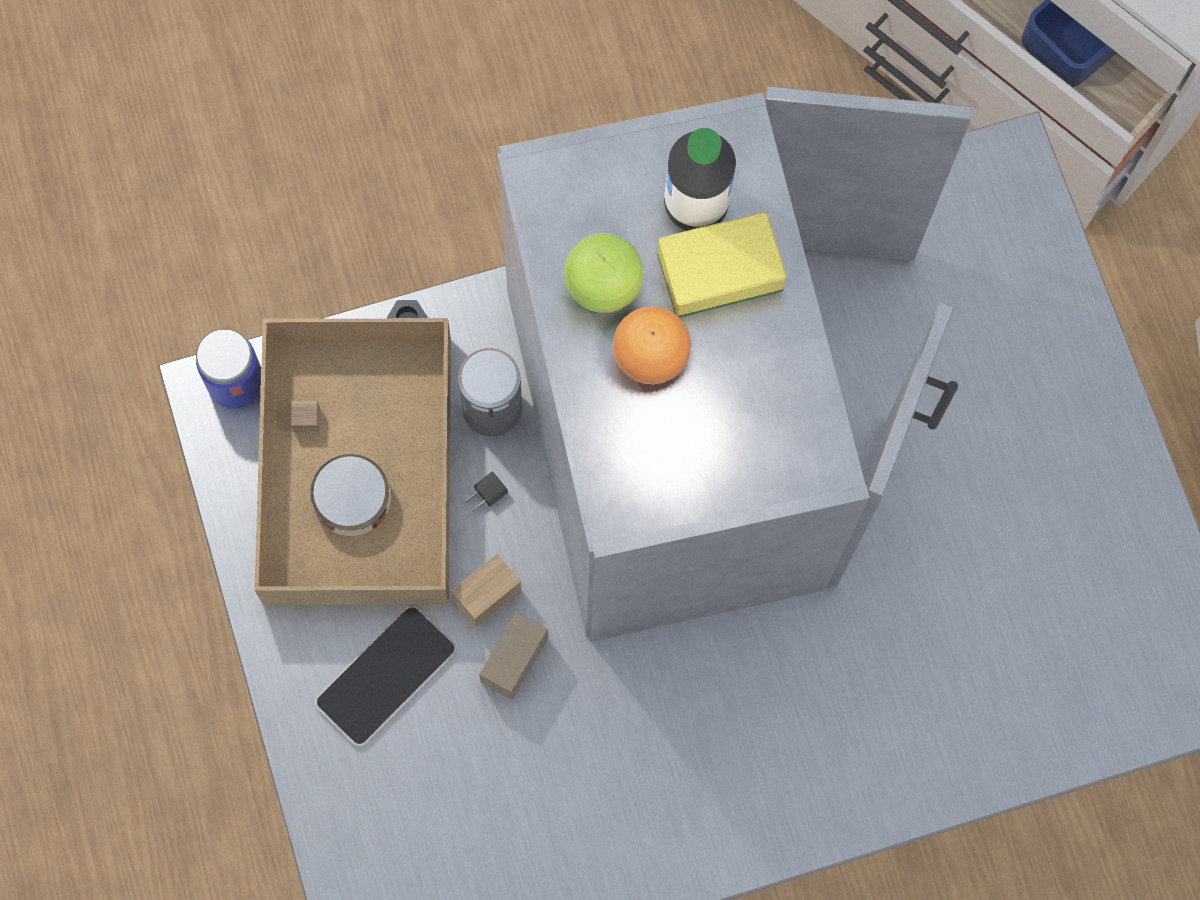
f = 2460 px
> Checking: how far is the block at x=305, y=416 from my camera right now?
It's 2.7 meters away.
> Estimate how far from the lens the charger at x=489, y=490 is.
It's roughly 2.7 meters from the lens.
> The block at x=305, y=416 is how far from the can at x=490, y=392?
That's roughly 0.2 meters.
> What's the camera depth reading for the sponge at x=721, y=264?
Approximately 2.3 meters.
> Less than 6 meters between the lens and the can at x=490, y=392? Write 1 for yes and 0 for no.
1
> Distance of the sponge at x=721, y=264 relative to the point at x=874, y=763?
They're about 0.6 meters apart.
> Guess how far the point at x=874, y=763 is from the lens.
Estimated at 2.6 meters.
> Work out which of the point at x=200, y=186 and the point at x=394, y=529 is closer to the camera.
The point at x=394, y=529 is closest.
